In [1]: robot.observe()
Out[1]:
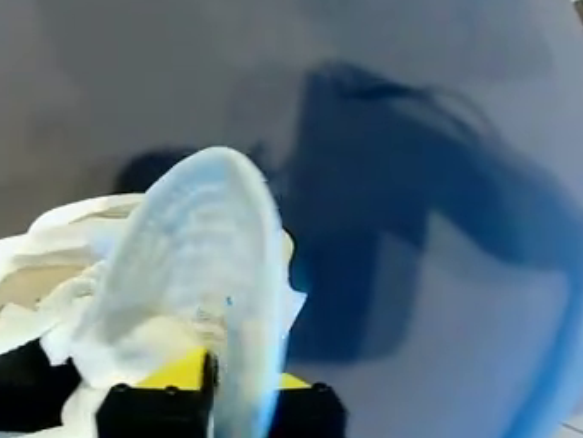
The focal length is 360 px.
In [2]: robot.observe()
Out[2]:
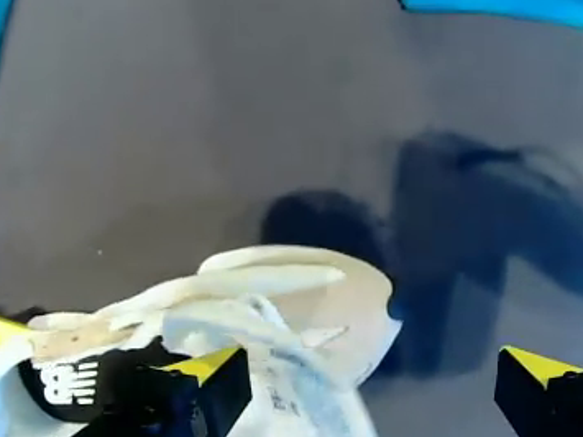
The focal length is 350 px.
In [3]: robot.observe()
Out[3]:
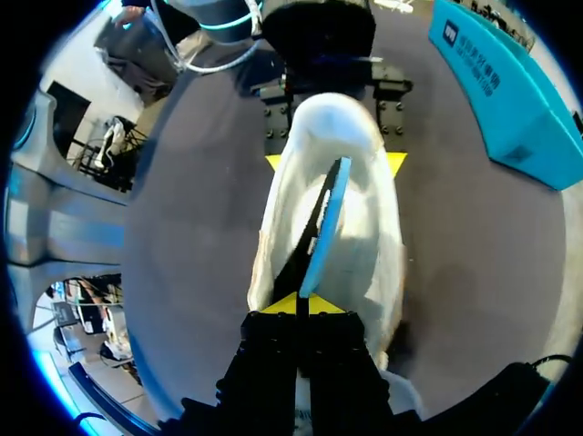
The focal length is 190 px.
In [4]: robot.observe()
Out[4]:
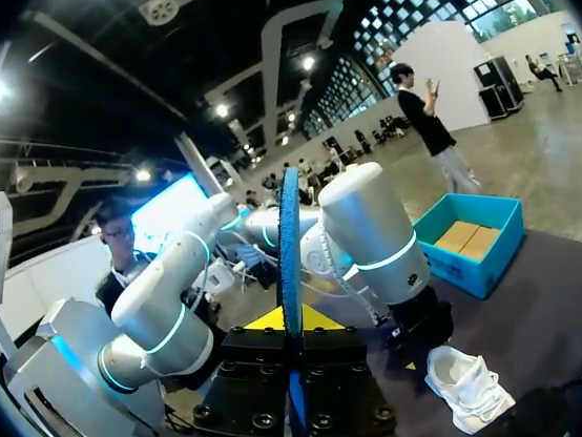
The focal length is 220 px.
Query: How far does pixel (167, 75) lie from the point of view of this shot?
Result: Roughly 390.7 centimeters.
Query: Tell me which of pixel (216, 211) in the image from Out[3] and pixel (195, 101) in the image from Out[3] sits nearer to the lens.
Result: That's pixel (216, 211) in the image from Out[3].
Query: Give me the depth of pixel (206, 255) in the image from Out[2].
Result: About 22.7 centimeters from the camera.
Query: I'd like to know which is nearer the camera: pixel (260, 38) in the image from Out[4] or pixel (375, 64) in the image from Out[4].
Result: That would be pixel (260, 38) in the image from Out[4].
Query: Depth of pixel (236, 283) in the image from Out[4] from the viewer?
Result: About 465.1 centimeters.
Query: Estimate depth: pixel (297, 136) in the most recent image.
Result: Roughly 707.2 centimeters from the viewpoint.
